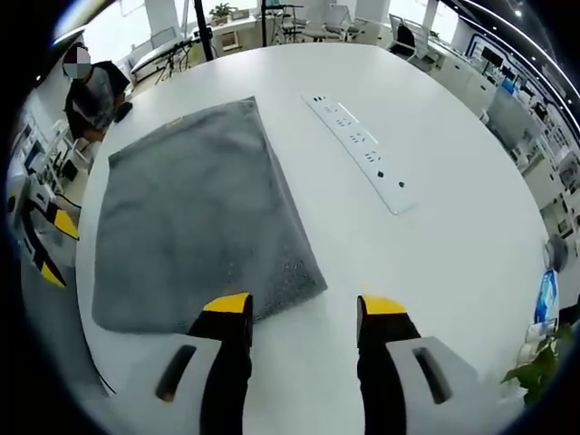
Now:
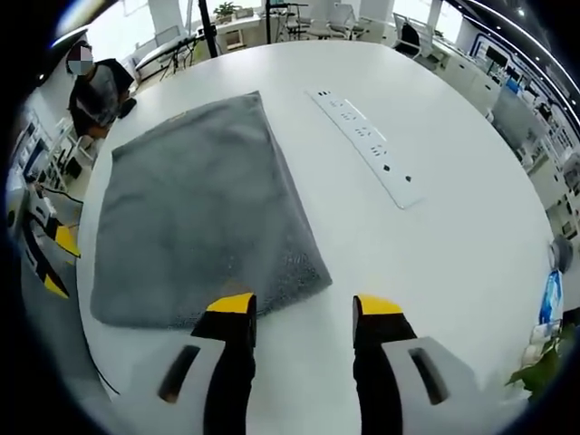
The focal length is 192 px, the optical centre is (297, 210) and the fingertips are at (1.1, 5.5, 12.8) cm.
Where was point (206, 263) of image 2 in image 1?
[205, 269]
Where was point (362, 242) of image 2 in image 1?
[356, 248]
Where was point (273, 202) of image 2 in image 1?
[270, 211]
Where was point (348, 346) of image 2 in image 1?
[350, 346]
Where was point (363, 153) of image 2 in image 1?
[358, 159]
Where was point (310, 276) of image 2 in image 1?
[307, 282]
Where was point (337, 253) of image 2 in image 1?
[332, 257]
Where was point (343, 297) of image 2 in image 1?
[341, 301]
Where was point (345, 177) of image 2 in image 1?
[339, 184]
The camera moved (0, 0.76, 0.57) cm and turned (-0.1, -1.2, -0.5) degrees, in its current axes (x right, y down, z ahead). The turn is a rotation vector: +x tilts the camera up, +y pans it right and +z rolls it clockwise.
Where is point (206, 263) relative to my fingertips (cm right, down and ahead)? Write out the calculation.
In image 1: (205, 269)
Lens distortion: too large to triangulate
Estimated depth ≈ 17.6 cm
Right of the camera ≈ -9.4 cm
Down from the camera ≈ 5.4 cm
Offset = (right, down, depth) − fingertips = (-9.4, 5.4, 17.6) − (1.1, 5.5, 12.8) = (-10.5, -0.1, 4.8) cm
Between the fingers? no
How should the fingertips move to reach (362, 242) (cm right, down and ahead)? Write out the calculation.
In image 1: (356, 248)
Lens distortion: small
With the camera's turn undone = (356, 248) rotated by (0.1, 1.2, 0.5) degrees = (360, 248)
Shift in y = 248 − 242 = 6 px, too small to triangulate
Estimated depth ≈ 18.7 cm
Right of the camera ≈ 6.6 cm
Down from the camera ≈ 3.3 cm
Offset = (right, down, depth) − fingertips = (6.6, 3.3, 18.7) − (1.1, 5.5, 12.8) = (5.5, -2.2, 5.9) cm
Between the fingers? no
